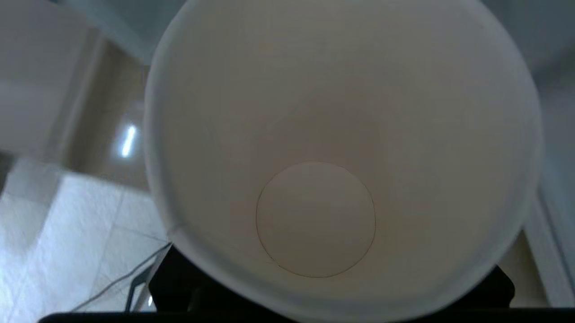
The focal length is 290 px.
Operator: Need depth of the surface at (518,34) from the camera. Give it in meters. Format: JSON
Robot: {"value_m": 0.219}
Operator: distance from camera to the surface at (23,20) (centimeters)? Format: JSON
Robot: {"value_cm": 37.3}
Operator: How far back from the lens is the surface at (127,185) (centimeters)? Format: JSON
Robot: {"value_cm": 31.7}
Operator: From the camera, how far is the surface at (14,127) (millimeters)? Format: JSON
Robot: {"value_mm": 348}
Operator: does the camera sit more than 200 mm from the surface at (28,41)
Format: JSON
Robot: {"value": true}
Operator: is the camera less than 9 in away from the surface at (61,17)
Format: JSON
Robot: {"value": false}
